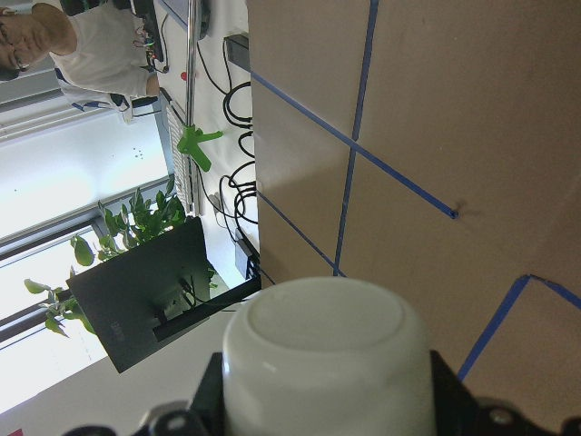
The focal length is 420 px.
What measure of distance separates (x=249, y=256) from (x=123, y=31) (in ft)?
2.875

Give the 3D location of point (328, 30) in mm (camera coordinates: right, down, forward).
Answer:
(40, -212, 478)

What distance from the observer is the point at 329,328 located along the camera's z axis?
4.54 inches

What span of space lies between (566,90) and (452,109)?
0.099 meters

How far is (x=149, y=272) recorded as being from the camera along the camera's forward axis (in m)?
1.008

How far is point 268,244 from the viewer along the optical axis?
896mm

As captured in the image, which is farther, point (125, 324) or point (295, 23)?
point (125, 324)

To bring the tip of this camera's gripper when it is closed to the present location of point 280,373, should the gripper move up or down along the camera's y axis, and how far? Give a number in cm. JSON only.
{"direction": "up", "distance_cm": 1.9}

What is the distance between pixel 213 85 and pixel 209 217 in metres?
0.539

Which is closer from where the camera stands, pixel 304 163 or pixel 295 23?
pixel 295 23

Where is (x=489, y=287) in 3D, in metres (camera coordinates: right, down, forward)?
(0.205, 0.072, 0.439)

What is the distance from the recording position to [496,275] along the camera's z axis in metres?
0.426

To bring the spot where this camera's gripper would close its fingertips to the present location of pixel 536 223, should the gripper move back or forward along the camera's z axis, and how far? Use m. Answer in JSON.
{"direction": "forward", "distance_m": 0.205}

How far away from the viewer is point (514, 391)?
0.473 metres

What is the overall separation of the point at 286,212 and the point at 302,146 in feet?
0.545

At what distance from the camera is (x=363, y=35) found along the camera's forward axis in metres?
0.440

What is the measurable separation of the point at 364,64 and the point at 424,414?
16.03 inches

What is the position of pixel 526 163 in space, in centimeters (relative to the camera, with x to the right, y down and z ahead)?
(19.4, -4.6, 35.0)

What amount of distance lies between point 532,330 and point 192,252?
2.650 ft

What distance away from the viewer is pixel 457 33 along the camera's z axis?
1.158 feet

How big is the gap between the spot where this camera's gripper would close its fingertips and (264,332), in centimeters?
5.5

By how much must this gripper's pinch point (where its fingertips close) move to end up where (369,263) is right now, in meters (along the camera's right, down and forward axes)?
(0.099, 0.008, 0.446)

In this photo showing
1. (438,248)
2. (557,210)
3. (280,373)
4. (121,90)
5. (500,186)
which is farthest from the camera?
(121,90)

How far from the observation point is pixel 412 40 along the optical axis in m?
0.392

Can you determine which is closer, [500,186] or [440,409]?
[440,409]

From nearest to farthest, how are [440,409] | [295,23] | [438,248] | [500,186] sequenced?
[440,409]
[500,186]
[438,248]
[295,23]

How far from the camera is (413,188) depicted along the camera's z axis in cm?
47.1
